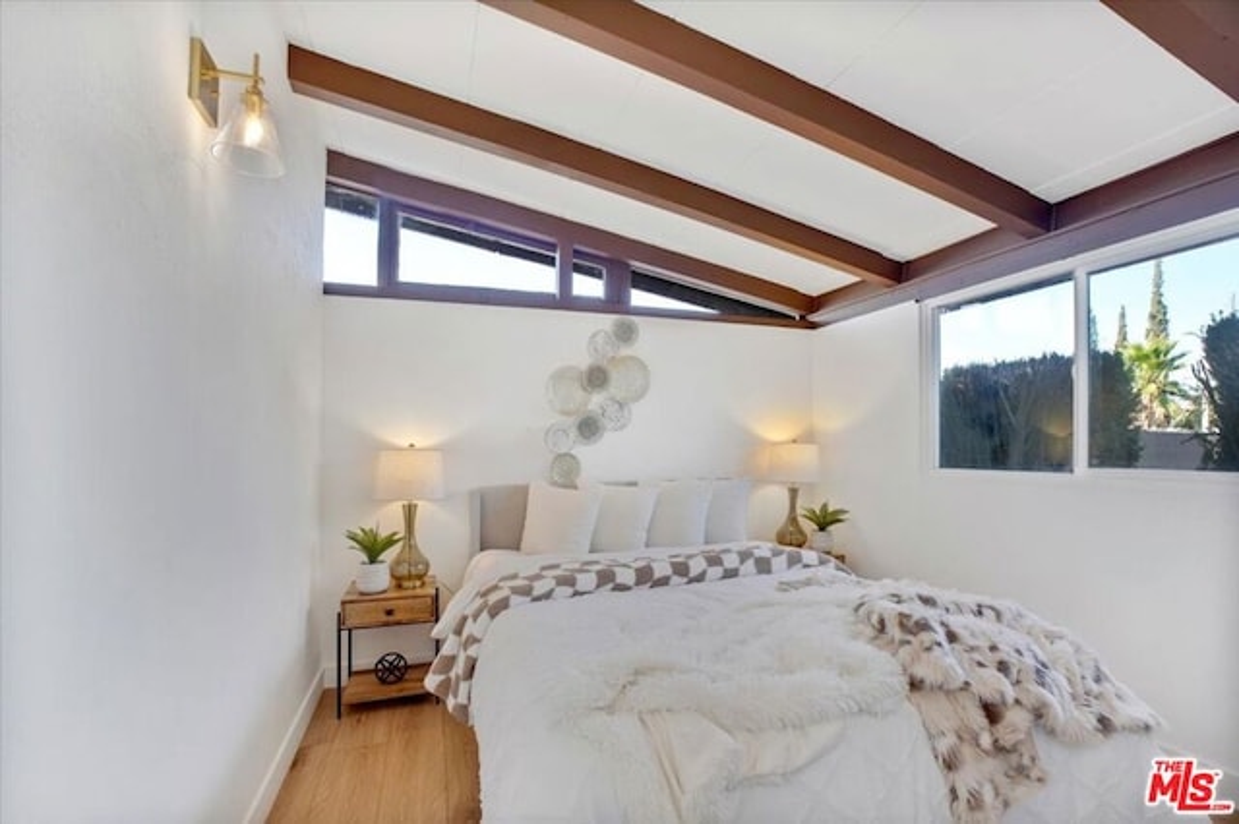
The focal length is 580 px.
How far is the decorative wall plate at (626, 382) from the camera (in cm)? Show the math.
Endpoints: (628, 353), (628, 404)
Physical size ≈ 34.0 cm
Size in the image = 404 - 353 = 51 px
Distance from the camera = focal length × physical size / size in the image = 580 × 34.0 / 51 = 386.7 cm
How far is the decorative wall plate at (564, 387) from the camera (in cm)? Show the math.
Endpoints: (566, 364), (567, 416)
Physical size ≈ 32.9 cm
Size in the image = √((567 - 566)² + (416 - 364)²) = 52 px
Distance from the camera = focal length × physical size / size in the image = 580 × 32.9 / 52 = 367.0 cm
